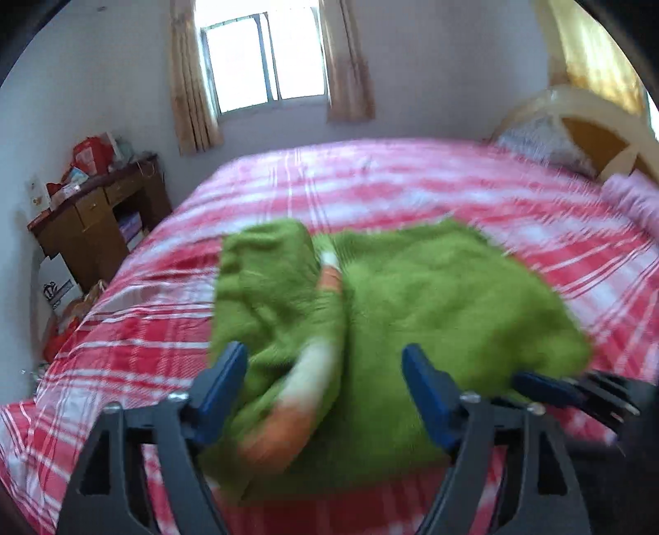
Where in the image can you see the sweater?
=> (433, 305)
